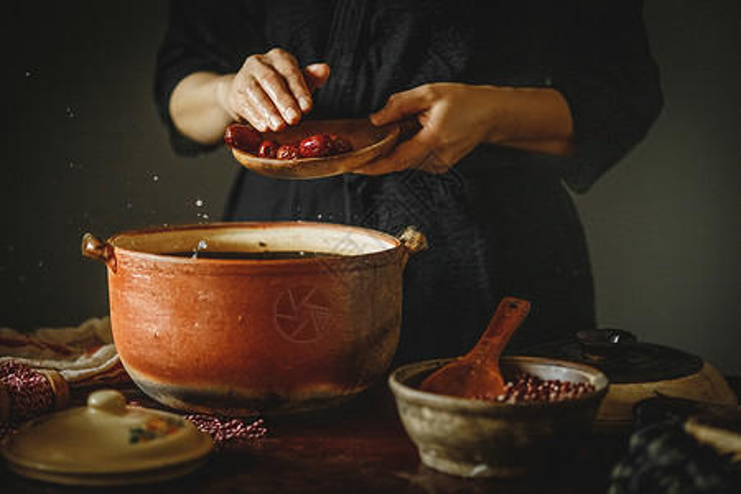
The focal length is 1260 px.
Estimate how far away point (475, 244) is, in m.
1.533
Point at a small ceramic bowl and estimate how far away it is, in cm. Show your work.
Position in the image: (498, 422)
Endpoints: (404, 425), (595, 417)
Apparent span = √((595 − 404)² + (425 − 417)²) = 191 px
Physical span ≈ 14.3 cm
Depth = focal length × physical span / apparent span = 1260 × 14.3 / 191 = 94.3 cm
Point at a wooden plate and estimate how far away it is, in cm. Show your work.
Position in the image: (325, 165)
Endpoints: (239, 162), (397, 135)
Apparent span = √((397 − 239)² + (162 − 135)²) = 160 px
Physical span ≈ 16.5 cm
Depth = focal length × physical span / apparent span = 1260 × 16.5 / 160 = 129.9 cm
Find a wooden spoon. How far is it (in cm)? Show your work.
Position in the image: (481, 358)
Endpoints: (452, 396), (527, 302)
Apparent span = √((527 − 452)² + (396 − 302)²) = 120 px
Physical span ≈ 10.0 cm
Depth = focal length × physical span / apparent span = 1260 × 10.0 / 120 = 105.0 cm
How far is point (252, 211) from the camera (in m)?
1.641
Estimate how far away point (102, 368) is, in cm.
120.9
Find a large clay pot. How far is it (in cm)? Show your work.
Position in the image: (254, 312)
Endpoints: (112, 315), (399, 312)
Apparent span = √((399 − 112)² + (315 − 312)²) = 287 px
Physical span ≈ 24.4 cm
Depth = focal length × physical span / apparent span = 1260 × 24.4 / 287 = 107.1 cm
